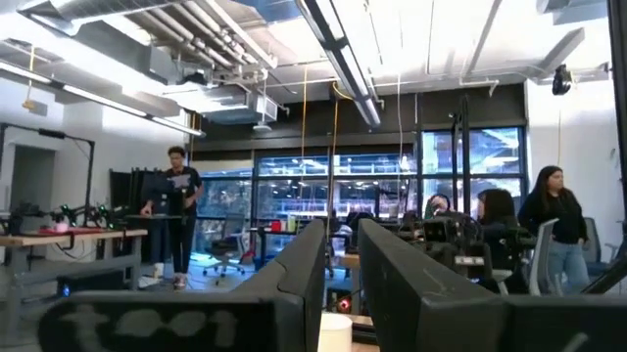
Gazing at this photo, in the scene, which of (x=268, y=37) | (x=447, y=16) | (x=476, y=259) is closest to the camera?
(x=476, y=259)

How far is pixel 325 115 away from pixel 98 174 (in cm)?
337.5

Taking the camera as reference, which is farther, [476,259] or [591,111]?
[591,111]

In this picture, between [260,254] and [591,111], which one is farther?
[260,254]

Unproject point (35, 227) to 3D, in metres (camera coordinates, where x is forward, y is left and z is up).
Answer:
(3.125, 2.792, -0.480)

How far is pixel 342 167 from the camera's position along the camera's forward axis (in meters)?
4.691

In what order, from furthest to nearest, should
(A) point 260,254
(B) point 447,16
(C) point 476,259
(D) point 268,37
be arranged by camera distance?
(A) point 260,254 → (D) point 268,37 → (B) point 447,16 → (C) point 476,259

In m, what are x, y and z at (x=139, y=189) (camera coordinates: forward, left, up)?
(4.197, 2.347, -0.133)

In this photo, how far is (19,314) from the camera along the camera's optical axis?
2830 mm

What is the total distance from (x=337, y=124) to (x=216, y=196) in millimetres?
2359

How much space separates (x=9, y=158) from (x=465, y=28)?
5117 millimetres

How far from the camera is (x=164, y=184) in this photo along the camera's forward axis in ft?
13.719

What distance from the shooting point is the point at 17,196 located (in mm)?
3593

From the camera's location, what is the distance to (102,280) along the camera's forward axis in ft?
10.158

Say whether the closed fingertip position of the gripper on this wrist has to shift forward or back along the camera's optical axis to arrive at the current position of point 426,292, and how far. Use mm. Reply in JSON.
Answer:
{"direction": "back", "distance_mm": 50}

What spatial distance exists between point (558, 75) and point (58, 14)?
476.8 centimetres

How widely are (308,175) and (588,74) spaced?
3.547 m

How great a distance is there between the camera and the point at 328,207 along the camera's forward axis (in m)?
4.631

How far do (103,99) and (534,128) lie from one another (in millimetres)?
5389

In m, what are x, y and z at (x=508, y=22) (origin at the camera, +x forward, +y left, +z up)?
(2.860, -1.760, 1.437)

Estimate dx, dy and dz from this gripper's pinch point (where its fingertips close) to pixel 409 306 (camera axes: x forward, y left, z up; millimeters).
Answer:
(-45, -9, -7)

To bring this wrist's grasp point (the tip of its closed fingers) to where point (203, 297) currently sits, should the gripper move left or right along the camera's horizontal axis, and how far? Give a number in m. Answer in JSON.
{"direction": "left", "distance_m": 0.023}

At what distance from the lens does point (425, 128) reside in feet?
13.745

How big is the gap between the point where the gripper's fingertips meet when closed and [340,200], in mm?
4509

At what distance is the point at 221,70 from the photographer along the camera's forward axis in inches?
162.66

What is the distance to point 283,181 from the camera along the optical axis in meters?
5.023

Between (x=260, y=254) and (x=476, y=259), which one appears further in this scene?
(x=260, y=254)
